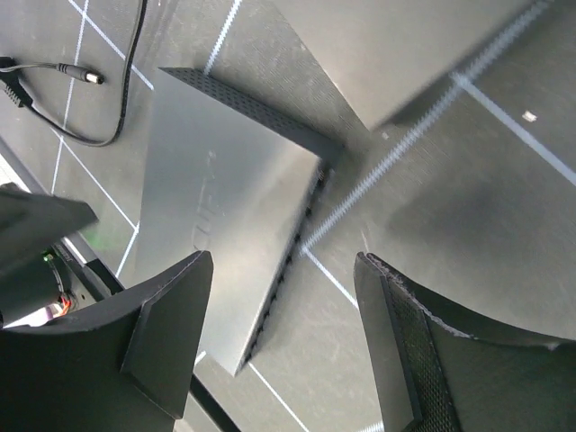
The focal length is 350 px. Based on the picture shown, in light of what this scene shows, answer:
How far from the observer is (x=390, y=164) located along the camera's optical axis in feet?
0.50

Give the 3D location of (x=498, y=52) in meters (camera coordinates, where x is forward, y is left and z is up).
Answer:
(0.121, -0.073, 0.057)

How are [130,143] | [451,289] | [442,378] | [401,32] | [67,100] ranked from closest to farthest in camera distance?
[442,378], [401,32], [451,289], [130,143], [67,100]

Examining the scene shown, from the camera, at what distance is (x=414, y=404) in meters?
0.08

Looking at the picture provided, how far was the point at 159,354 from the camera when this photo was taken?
0.292 ft

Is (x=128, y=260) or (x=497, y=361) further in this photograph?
(x=128, y=260)

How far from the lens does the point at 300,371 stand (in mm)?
227

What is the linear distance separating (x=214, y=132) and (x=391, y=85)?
0.278ft

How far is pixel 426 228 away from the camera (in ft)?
0.51

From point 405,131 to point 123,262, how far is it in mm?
257

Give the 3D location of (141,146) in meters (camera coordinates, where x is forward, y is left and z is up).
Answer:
(0.239, 0.100, 0.047)

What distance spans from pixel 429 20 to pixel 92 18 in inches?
8.50

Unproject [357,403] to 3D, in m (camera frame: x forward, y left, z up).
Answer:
(0.210, -0.041, -0.113)

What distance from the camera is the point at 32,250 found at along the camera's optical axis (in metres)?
0.20

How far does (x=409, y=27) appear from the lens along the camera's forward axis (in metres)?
0.11

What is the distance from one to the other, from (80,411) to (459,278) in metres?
0.14

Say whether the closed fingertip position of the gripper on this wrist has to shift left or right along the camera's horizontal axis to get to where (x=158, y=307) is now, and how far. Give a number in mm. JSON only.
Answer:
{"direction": "left", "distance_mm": 30}

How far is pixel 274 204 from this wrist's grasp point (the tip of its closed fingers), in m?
0.03

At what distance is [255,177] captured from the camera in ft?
0.53

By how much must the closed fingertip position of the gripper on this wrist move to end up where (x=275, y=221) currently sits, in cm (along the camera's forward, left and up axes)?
(1.5, 0.4, 1.5)

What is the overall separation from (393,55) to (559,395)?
10.5 centimetres

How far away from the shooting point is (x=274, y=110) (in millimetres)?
174

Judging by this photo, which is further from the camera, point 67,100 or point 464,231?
point 67,100

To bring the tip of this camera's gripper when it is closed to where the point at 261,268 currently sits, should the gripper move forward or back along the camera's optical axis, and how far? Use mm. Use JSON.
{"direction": "forward", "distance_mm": 31}

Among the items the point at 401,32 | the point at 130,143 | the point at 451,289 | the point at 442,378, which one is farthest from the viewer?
the point at 130,143

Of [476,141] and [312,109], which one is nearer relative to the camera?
[476,141]

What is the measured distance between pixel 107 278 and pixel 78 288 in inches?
1.40
